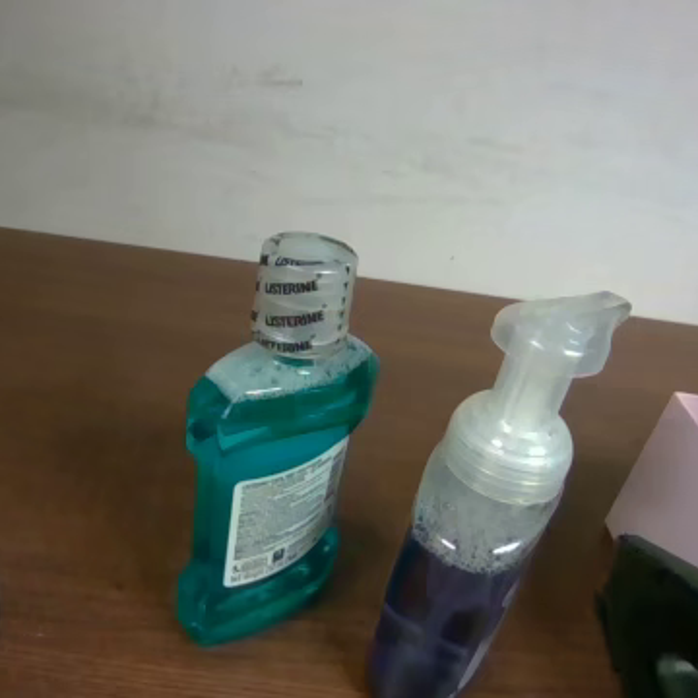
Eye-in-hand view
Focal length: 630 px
### How far are the fingers' ends from the teal mouthwash bottle in millimetres?
111

